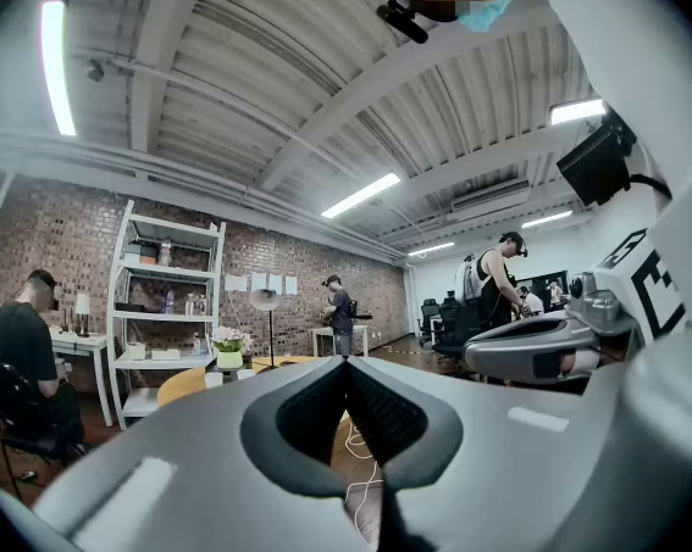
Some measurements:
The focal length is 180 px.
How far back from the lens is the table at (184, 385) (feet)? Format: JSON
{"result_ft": 1.9}

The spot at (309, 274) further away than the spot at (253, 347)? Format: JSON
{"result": true}

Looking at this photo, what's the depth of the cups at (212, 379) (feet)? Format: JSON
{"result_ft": 1.9}

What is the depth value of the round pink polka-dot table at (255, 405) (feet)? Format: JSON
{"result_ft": null}

